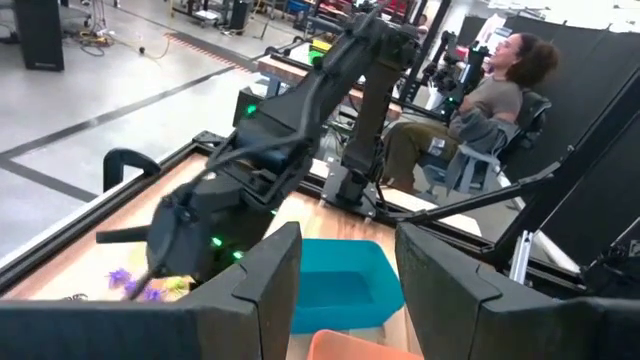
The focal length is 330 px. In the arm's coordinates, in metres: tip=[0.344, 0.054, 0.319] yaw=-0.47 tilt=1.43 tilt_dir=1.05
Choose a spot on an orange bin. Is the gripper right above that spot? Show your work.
Orange bin: pixel (334, 345)
Spot straight below the gripper: below the picture
Offset right in the picture ~ 0.088 m
Offset up in the picture ~ 0.157 m
Picture right, in the arm's axes = (cos(yaw), sin(yaw)) = (cos(-0.47), sin(-0.47)) = (0.892, -0.453)
Picture up, in the arm's axes = (-sin(yaw), cos(yaw)) = (0.453, 0.892)
Move = offset right * picture right + offset up * picture up = 0.088 * (0.892, -0.453) + 0.157 * (0.453, 0.892) = (0.150, 0.100) m
Goal = tip + move = (0.344, 0.054) + (0.150, 0.100) = (0.494, 0.154) m
Length of the move = sqrt(0.150**2 + 0.100**2) = 0.180 m
Lined up (within 0.02 m)? 0.180 >= 0.02, so no
